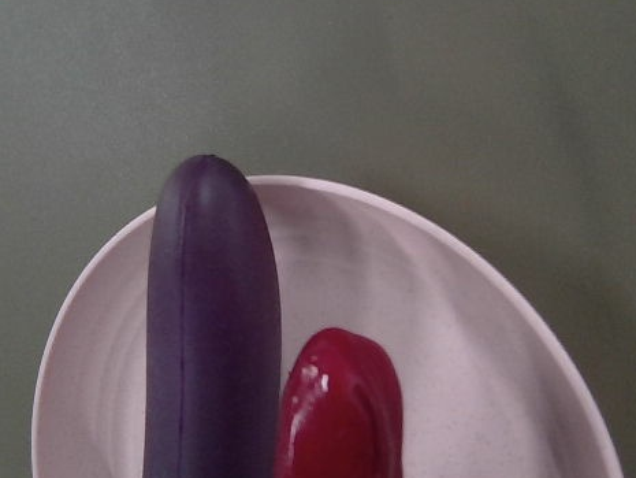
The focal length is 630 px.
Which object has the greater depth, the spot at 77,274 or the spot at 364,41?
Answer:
The spot at 77,274
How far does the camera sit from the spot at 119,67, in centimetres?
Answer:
24.8 cm
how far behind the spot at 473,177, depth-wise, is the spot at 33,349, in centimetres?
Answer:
8.2 cm
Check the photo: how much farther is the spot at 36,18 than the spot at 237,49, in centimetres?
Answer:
4.0 cm
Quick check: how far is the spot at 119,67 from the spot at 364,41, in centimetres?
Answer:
10.3 cm
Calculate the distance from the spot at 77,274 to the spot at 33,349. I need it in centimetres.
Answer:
4.4 cm
